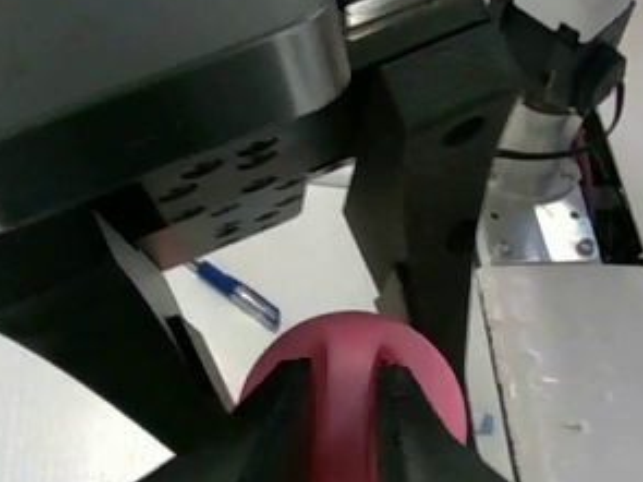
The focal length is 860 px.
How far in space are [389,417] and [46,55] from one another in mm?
67

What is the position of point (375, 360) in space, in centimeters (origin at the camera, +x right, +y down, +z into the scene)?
(1.0, 2.1, 14.8)

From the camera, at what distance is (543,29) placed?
1.651 feet

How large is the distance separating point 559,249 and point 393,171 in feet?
1.557

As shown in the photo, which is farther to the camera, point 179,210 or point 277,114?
point 179,210

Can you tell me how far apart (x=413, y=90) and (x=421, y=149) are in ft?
0.034

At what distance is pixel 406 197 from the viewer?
151 mm

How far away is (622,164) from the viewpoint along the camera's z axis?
0.654m

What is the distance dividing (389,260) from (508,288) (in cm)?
41.1

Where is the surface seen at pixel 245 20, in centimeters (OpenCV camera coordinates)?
(-0.7, -1.9, 7.6)

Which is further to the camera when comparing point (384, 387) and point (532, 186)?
point (532, 186)

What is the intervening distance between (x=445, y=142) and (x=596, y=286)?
475 mm

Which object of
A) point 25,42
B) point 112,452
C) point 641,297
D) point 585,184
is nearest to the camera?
point 25,42

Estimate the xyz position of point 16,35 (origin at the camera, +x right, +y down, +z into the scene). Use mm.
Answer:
(-24, -16, 70)

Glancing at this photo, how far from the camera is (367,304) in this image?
22.21 inches

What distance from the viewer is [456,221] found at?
16.4 cm

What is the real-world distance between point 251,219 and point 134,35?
125 millimetres

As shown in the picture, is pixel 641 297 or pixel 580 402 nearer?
pixel 580 402

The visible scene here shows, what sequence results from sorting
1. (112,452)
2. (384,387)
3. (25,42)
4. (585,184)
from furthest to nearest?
(585,184)
(112,452)
(384,387)
(25,42)

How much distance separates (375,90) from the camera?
0.142 meters

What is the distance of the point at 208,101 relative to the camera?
8.0 centimetres

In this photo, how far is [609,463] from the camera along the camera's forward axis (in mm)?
505

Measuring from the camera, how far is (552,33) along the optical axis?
501 mm
